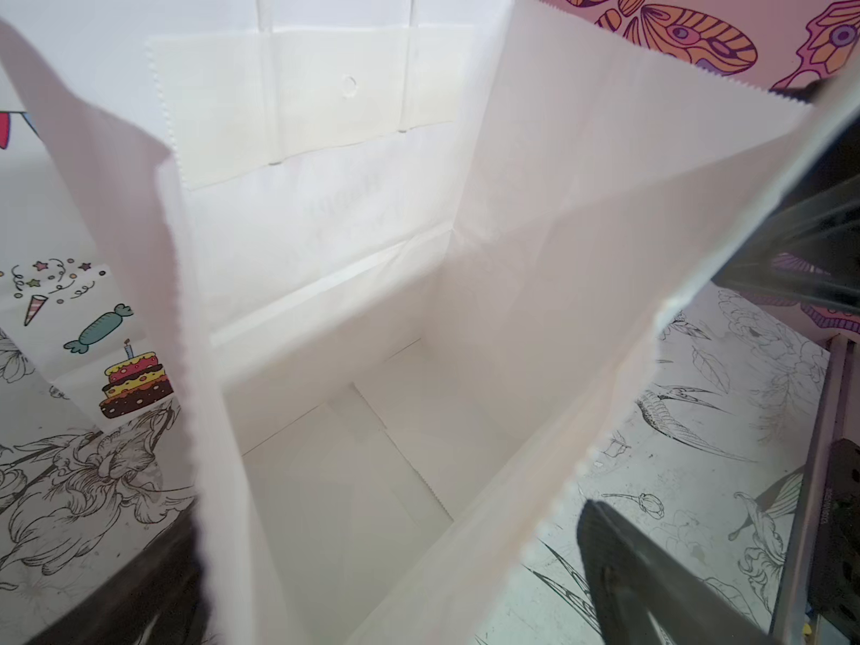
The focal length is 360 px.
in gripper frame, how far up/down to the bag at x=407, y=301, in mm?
Down 37 millimetres.
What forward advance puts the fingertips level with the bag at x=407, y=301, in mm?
210 millimetres.
